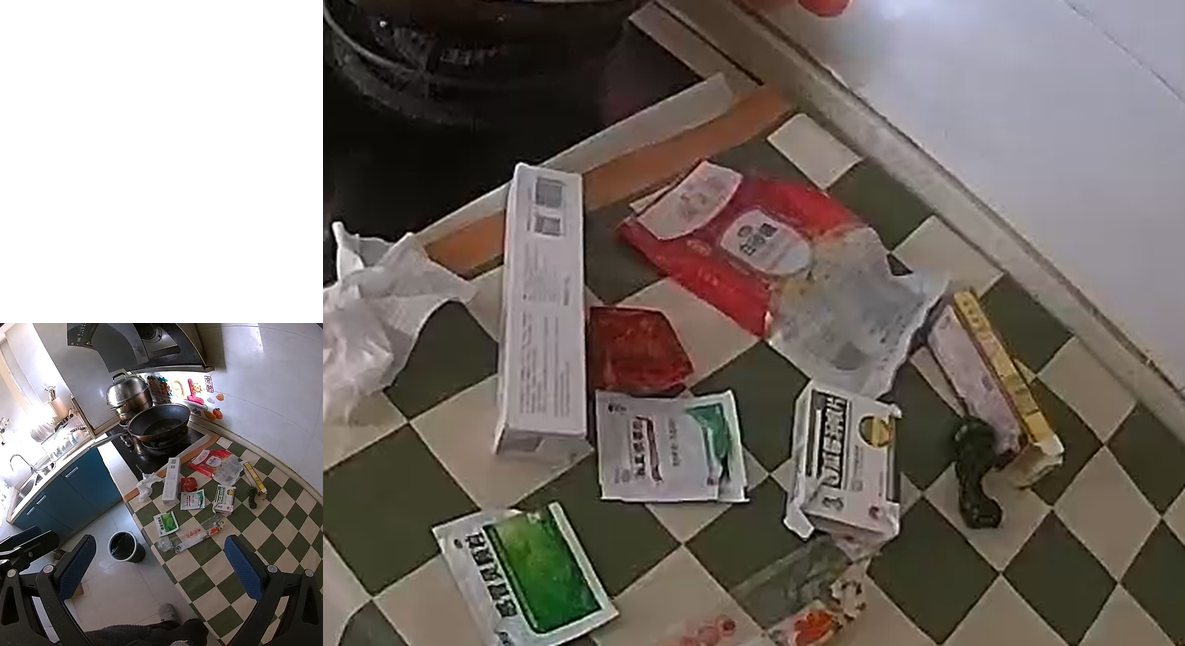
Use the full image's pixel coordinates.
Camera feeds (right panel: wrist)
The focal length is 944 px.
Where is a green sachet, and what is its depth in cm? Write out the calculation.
Position in the image: (527, 583)
Edges: (492, 510), (561, 645)
Span in the image = √((561 - 492)² + (645 - 510)²) = 152 px
Actual span ≈ 8.3 cm
Depth = focal length × actual span / span in the image = 944 × 8.3 / 152 = 51.5 cm
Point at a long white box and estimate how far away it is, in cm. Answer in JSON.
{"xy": [539, 305], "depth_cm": 56.1}
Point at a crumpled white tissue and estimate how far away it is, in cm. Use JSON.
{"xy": [371, 316], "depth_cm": 51.5}
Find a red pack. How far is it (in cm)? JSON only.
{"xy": [739, 256], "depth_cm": 66.5}
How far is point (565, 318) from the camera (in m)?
0.562
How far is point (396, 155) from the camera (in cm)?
63.5
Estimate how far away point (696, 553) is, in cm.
53.4
